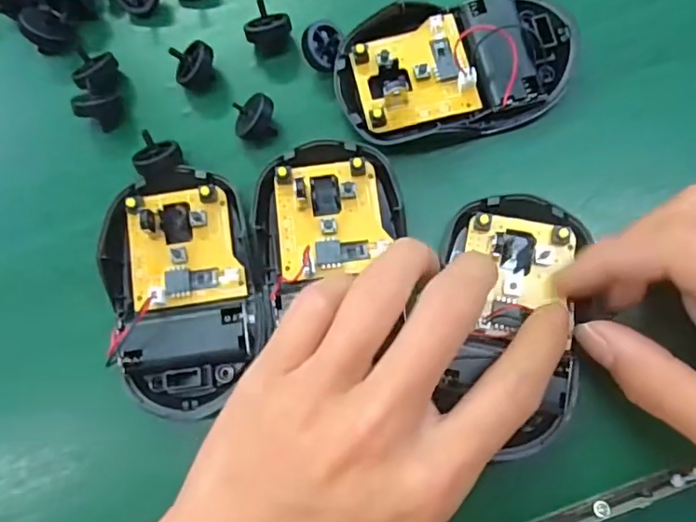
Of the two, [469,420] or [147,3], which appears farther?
[147,3]

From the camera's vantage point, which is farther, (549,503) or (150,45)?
(150,45)

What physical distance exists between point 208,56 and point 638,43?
0.183 metres

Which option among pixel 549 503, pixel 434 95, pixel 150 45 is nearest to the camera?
pixel 549 503

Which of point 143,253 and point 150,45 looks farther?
point 150,45

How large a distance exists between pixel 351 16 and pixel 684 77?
0.478 feet

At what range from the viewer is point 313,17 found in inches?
10.22

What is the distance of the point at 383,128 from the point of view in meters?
0.233

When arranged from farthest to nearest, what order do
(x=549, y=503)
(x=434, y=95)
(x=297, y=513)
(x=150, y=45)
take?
(x=150, y=45) → (x=434, y=95) → (x=549, y=503) → (x=297, y=513)

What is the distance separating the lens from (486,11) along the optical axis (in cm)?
23.4

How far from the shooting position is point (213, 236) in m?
0.229

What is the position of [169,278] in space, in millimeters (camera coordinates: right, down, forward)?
(-71, 7, 224)

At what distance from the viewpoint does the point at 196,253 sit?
227 millimetres

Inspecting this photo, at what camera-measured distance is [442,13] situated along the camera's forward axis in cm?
24.1

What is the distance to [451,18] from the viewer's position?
243mm

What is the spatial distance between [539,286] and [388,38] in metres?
0.121

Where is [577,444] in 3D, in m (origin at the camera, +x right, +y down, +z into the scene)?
(0.091, 0.073, 0.221)

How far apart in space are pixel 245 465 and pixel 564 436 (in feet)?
0.423

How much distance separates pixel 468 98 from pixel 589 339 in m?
0.106

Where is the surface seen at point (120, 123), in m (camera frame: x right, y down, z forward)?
(-0.099, -0.059, 0.249)

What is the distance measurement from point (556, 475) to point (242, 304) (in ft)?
0.455

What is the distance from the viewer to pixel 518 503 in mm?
213

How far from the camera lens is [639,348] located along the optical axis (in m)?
0.190
